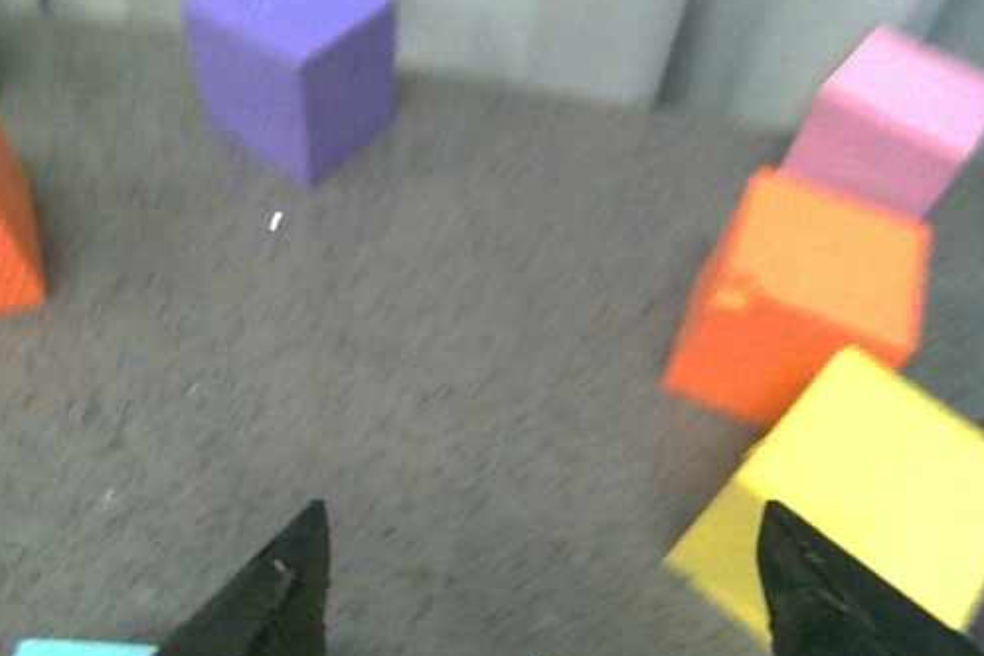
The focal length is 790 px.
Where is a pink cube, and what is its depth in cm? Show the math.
Location: (905, 109)
Endpoints: (821, 87), (968, 160)
Apparent size = sqrt((968 - 821)**2 + (160 - 87)**2) = 164 px
Real size ~ 6.2 cm
Distance = focal length * real size / apparent size = 790 * 6.2 / 164 = 29.9 cm
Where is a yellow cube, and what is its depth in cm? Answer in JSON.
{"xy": [902, 479], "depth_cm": 20.6}
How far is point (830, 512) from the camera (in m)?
0.200
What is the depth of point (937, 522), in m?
0.200
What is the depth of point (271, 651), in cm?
7.7
